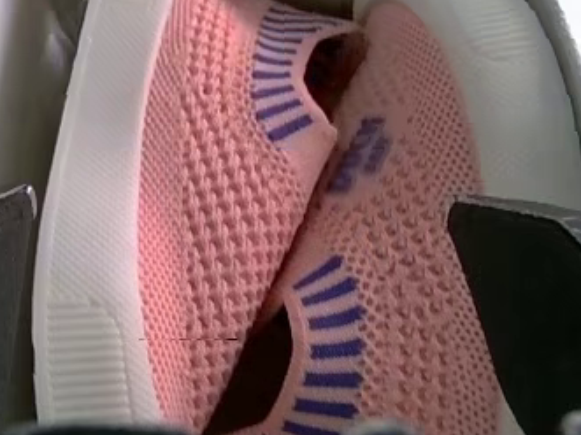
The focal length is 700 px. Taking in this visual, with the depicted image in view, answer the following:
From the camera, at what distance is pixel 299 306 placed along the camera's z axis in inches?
5.99

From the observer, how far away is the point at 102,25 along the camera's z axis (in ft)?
0.505

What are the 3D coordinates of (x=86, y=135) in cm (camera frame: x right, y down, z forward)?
(-4.3, -1.7, 14.1)

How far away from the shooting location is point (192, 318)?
5.56 inches

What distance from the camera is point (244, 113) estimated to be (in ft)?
0.537

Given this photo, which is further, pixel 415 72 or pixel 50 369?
pixel 415 72

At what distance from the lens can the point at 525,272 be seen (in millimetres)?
86

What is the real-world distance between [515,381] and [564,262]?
1.9cm

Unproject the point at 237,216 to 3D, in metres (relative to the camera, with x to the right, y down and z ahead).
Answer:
(-0.012, 0.000, 0.153)

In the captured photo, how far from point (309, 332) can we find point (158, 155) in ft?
0.162

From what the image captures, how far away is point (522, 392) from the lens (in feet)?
0.290

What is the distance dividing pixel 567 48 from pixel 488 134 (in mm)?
25

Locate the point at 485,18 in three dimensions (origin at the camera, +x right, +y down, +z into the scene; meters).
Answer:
(0.043, -0.044, 0.158)

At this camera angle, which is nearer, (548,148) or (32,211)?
(32,211)

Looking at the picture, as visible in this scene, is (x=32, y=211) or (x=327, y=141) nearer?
(x=32, y=211)

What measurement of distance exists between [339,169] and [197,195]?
0.038 metres

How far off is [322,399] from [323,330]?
0.014 m

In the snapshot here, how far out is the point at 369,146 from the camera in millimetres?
169

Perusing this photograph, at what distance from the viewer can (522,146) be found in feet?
0.484

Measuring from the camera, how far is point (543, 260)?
8.2 centimetres
